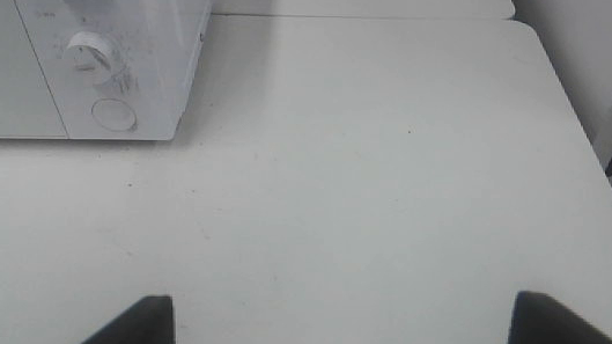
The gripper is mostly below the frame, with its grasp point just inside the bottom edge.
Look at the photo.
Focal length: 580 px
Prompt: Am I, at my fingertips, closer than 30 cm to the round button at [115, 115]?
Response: Nope.

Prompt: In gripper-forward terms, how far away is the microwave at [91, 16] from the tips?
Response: 35.2 cm.

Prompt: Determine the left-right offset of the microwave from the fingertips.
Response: Left 17.9 cm.

